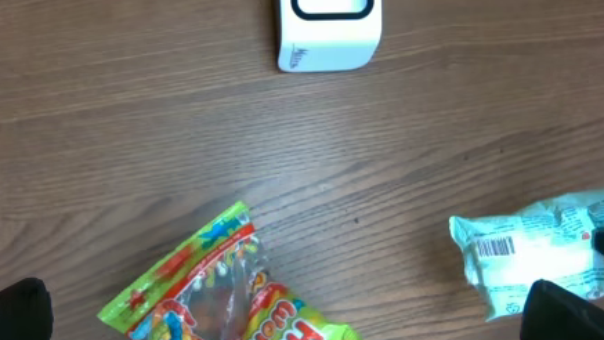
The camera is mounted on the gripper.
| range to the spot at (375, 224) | 41.7 cm |
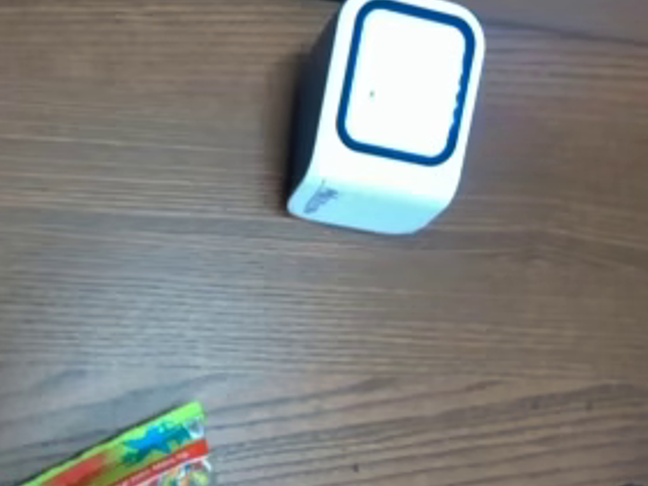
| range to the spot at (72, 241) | 41.5 cm |
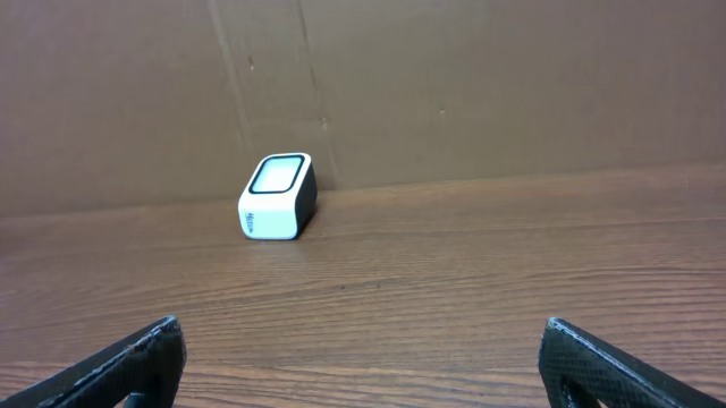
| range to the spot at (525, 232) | 44.7 cm |
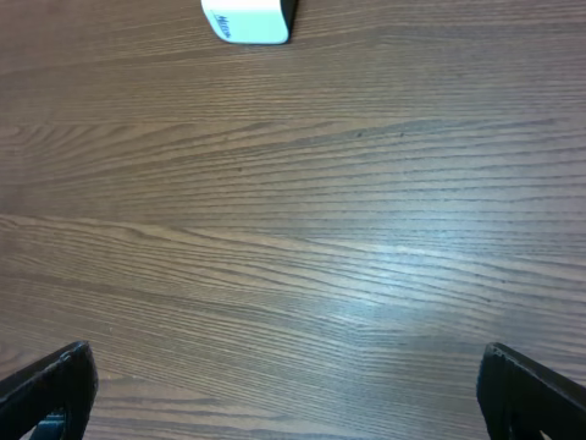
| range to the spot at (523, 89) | 34.9 cm |
